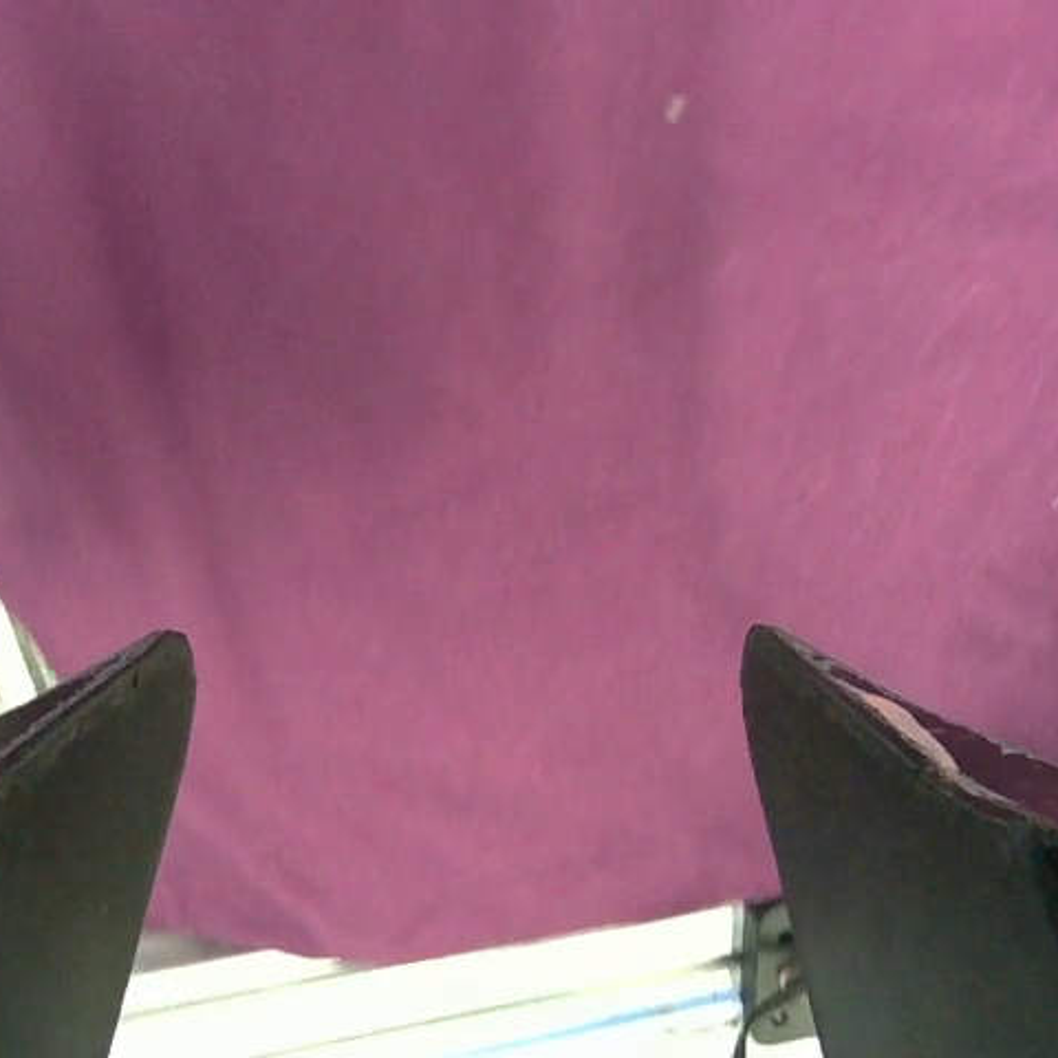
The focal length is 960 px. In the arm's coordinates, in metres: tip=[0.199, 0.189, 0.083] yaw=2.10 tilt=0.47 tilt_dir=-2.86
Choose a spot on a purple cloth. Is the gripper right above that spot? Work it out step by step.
Purple cloth: at (527, 340)
Spot straight below the gripper: (424, 477)
Gap right in the picture: about 0.024 m
Gap up in the picture: about 0.030 m
Picture right, in the arm's axes = (cos(yaw), sin(yaw)) = (cos(2.10), sin(2.10)) = (-0.505, 0.863)
Picture up, in the arm's axes = (-sin(yaw), cos(yaw)) = (-0.863, -0.505)
Move = gap right * picture right + gap up * picture up = 0.024 * (-0.505, 0.863) + 0.030 * (-0.863, -0.505) = (-0.038, 0.006) m
Goal = tip + move = (0.199, 0.189) + (-0.038, 0.006) = (0.161, 0.195) m
Distance to move = sqrt((-0.038)^2 + 0.006^2) = 0.038 m
Lined up (within 0.02 m)? 0.038 >= 0.02, so no
